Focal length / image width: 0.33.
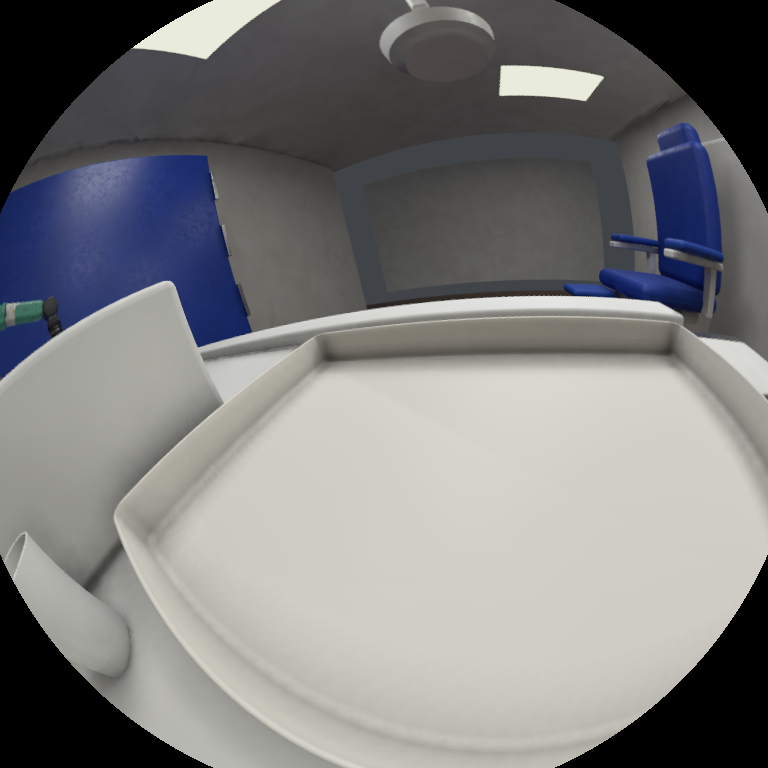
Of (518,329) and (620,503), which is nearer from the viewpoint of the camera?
(620,503)

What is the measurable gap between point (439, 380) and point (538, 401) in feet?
0.315

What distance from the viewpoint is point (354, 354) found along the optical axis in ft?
1.088

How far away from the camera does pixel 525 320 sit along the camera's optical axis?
232mm

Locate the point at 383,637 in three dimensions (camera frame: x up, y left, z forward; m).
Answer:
(-0.104, 0.000, 0.067)

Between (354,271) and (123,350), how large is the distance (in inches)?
192.64

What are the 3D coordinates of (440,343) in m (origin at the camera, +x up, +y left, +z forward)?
(0.046, -0.064, 0.282)

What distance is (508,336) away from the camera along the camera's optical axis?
248mm

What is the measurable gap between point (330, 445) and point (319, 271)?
154.39 inches

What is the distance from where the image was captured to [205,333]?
4.759ft

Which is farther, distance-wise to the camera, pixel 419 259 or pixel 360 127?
pixel 419 259

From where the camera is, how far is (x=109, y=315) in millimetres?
116

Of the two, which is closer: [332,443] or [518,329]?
[332,443]

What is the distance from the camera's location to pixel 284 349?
489 mm

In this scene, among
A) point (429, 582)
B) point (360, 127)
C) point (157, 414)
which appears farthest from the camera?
point (360, 127)

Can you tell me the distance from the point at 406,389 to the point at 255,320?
280.7 cm

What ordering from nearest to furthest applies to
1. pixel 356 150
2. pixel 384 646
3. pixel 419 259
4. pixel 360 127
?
1. pixel 384 646
2. pixel 360 127
3. pixel 356 150
4. pixel 419 259

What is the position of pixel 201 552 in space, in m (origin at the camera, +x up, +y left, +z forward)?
(-0.111, 0.120, 0.109)

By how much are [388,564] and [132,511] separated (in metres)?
0.193

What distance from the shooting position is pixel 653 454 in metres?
0.093

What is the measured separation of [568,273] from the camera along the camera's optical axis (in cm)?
452.7

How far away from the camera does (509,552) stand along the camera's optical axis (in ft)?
0.291

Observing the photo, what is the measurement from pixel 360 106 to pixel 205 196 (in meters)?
2.204
